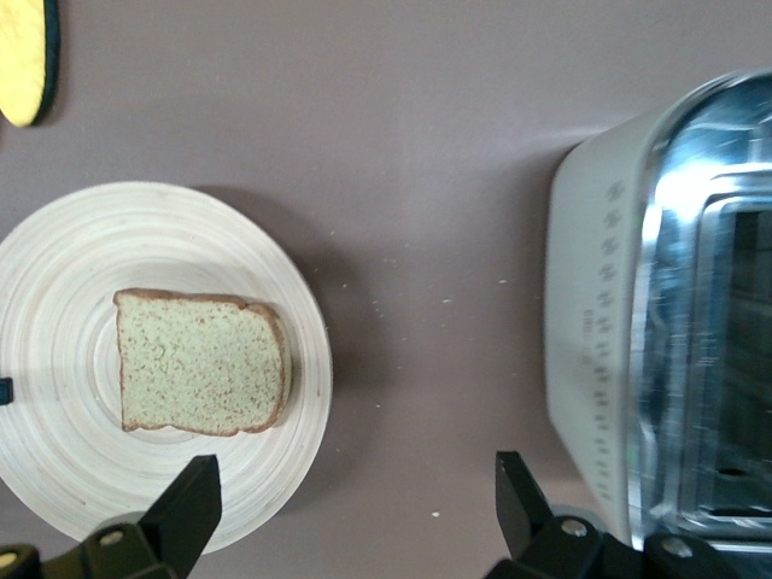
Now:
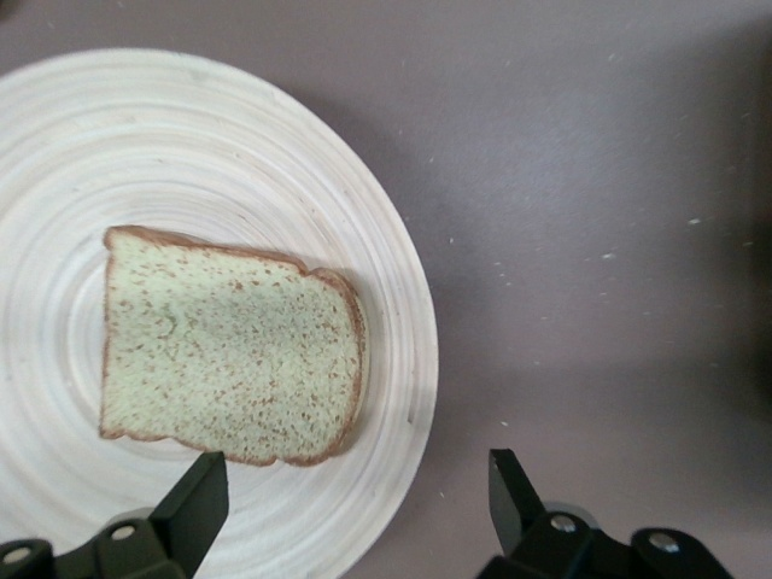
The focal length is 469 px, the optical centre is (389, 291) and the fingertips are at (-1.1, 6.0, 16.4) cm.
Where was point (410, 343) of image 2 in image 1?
[310, 347]
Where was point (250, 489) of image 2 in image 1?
[226, 455]
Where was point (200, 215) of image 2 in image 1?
[174, 277]
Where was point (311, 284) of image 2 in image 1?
[246, 314]
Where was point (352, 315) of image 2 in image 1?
[274, 331]
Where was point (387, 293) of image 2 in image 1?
[294, 317]
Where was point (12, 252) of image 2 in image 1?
[54, 311]
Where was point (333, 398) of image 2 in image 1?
[268, 385]
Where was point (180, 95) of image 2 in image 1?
[153, 205]
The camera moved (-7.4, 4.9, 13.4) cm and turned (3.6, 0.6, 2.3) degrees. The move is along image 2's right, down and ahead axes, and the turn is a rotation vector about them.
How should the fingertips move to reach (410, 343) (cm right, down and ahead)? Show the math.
Match in image 1: (310, 347)
Lens distortion: small
Without the rotation = (310, 347) rotated by (-3.6, -0.6, -2.3) degrees = (307, 381)
Disparity in x = 307 - 410 = -103 px
Pixels from centre = 307 - 389 = -82 px
Depth = (focal length × move right - pixels from centre × move ahead) / disparity = (469 × (-7.4) - (-82) × 13.4) / (-103) = (-3470.6 - (-1098.8)) / (-103) = -2371.8 / (-103) = 23.0 cm
Right of the camera = (x - centre x) × depth / focal length = (410 - 389) × 23.0 / 469 = 1.0 cm
Down from the camera = (y - centre y) × depth / focal length = (343 - 291) × 23.0 / 469 = 2.6 cm
From the fingertips = (right, down, depth) - fingertips = (1.0, 2.6, 23.0) - (-1.1, 6.0, 16.4) = (2.1, -3.4, 6.6) cm
Between the fingers? no
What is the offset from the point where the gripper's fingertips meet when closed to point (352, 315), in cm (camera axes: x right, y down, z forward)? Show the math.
Match in image 1: (274, 331)
Lens distortion: small
Without the rotation = (274, 331) rotated by (-3.6, -0.6, -2.3) degrees = (270, 366)
Disparity in x = 270 - 352 = -82 px
Pixels from centre = 270 - 389 = -119 px
Depth = (focal length × move right - pixels from centre × move ahead) / disparity = (469 × (-7.4) - (-119) × 13.4) / (-82) = (-3470.6 - (-1594.6)) / (-82) = -1876 / (-82) = 22.9 cm
Right of the camera = (x - centre x) × depth / focal length = (352 - 389) × 22.9 / 469 = -1.8 cm
Down from the camera = (y - centre y) × depth / focal length = (315 - 291) × 22.9 / 469 = 1.2 cm
From the fingertips = (right, down, depth) - fingertips = (-1.8, 1.2, 22.9) - (-1.1, 6.0, 16.4) = (-0.7, -4.8, 6.5) cm
Between the fingers? no
